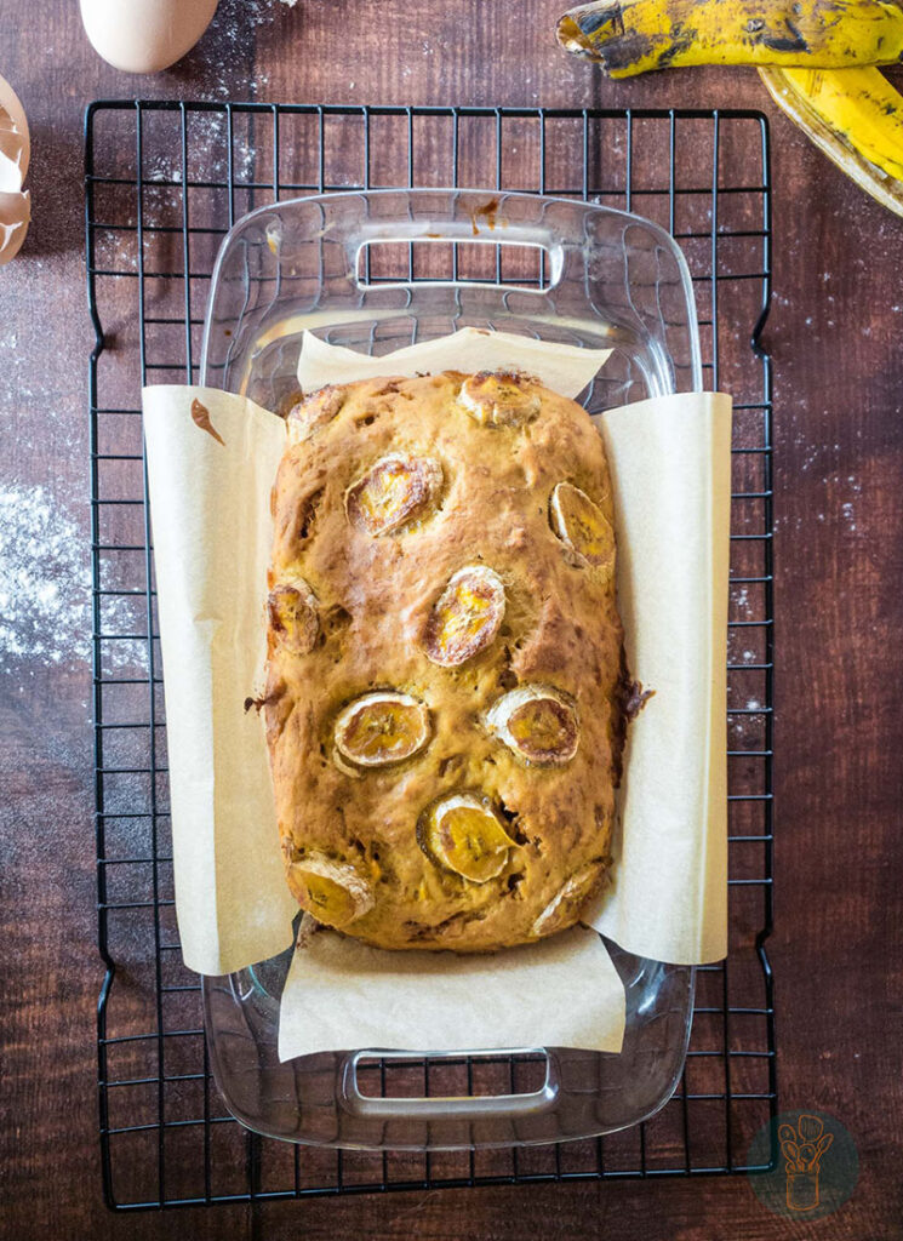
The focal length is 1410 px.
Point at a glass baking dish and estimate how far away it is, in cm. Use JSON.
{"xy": [387, 308], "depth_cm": 44.7}
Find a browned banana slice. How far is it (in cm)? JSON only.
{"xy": [466, 616], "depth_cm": 41.7}
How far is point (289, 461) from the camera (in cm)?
43.4
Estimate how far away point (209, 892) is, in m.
0.412
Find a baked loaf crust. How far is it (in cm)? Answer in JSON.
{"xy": [445, 661], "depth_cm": 41.8}
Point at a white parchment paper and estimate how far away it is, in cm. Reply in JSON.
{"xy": [238, 772], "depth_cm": 41.8}
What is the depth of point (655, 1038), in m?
0.433
